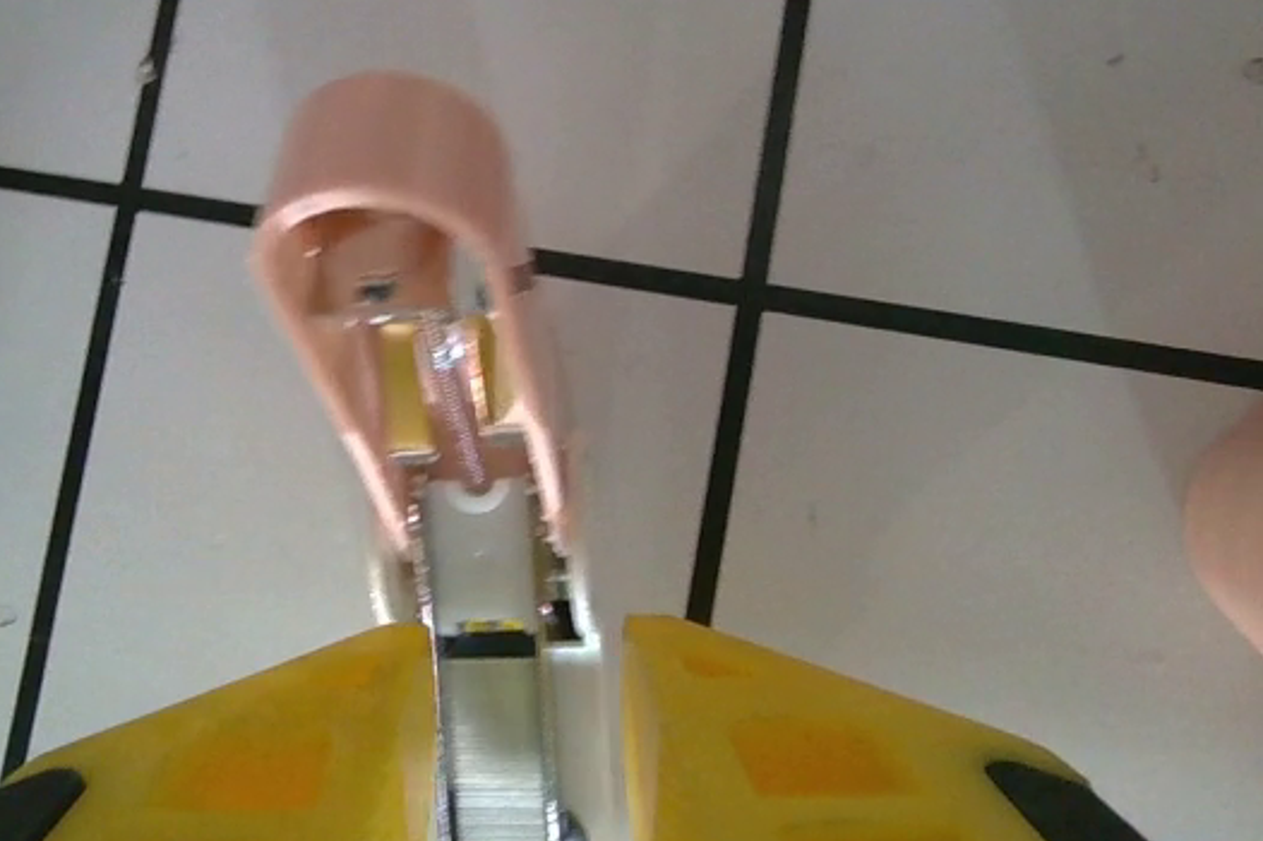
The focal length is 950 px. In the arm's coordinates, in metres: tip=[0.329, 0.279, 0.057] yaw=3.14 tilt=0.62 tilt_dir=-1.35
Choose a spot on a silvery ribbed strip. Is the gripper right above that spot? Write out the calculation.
Silvery ribbed strip: pixel (505, 801)
Going straight down, the gripper lands at: (557, 623)
Error right in the picture ≈ -0.008 m
Error up in the picture ≈ -0.024 m
Picture right, in the arm's axes = (cos(yaw), sin(yaw)) = (cos(3.14), sin(3.14)) = (-1.000, 0.002)
Picture up, in the arm's axes = (-sin(yaw), cos(yaw)) = (-0.002, -1.000)
Move = error right × picture right + error up × picture up = -0.008 × (-1.000, 0.002) + (-0.024) × (-0.002, -1.000) = (0.008, 0.024) m
Target = tip + move = (0.329, 0.279) + (0.008, 0.024) = (0.337, 0.303) m
Length of the move = √(0.008² + 0.024²) = 0.025 m
Lined up (within 0.02 m)? 0.025 ≥ 0.02, so no
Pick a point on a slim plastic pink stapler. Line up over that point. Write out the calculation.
Slim plastic pink stapler: pixel (397, 193)
Going straight down, the gripper lands at: (557, 623)
Error right in the picture ≈ -0.005 m
Error up in the picture ≈ 0.041 m
Picture right, in the arm's axes = (cos(yaw), sin(yaw)) = (cos(3.14), sin(3.14)) = (-1.000, 0.002)
Picture up, in the arm's axes = (-sin(yaw), cos(yaw)) = (-0.002, -1.000)
Move = error right × picture right + error up × picture up = -0.005 × (-1.000, 0.002) + 0.041 × (-0.002, -1.000) = (0.005, -0.041) m
Target = tip + move = (0.329, 0.279) + (0.005, -0.041) = (0.334, 0.238) m
Length of the move = √(0.005² + (-0.041)²) = 0.041 m
Lined up to begin with (within 0.02 m)? 0.041 ≥ 0.02, so no
